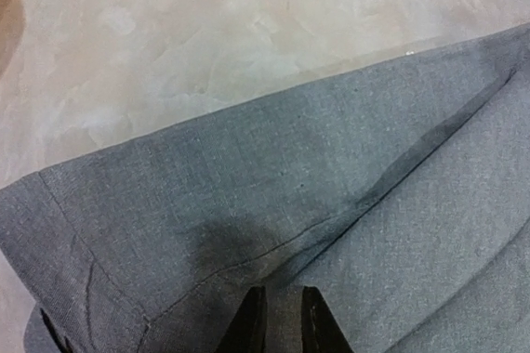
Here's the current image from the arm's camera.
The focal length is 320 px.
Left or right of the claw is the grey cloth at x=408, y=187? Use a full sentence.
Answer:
To grasp the grey cloth at x=408, y=187, the jaws have to slide right.
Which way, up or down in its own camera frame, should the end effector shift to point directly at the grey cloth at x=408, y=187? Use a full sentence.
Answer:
In the wrist camera frame, the gripper points at the grey cloth at x=408, y=187 by going up.
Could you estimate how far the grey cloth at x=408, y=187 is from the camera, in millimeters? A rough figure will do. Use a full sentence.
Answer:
Seen from the camera, the grey cloth at x=408, y=187 lies at a depth of 116 mm.
